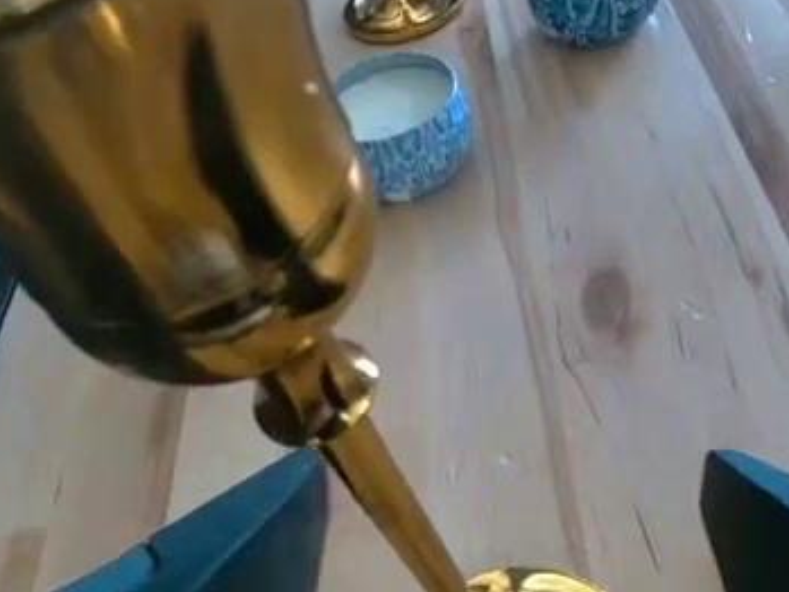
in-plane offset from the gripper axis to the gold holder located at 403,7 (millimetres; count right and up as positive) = (-41, 90)
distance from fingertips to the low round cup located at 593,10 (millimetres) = 272
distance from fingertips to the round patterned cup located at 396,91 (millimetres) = 232
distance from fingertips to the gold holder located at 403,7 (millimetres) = 334
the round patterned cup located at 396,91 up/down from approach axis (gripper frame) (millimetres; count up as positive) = 51
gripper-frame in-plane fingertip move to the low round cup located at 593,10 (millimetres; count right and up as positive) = (46, 84)
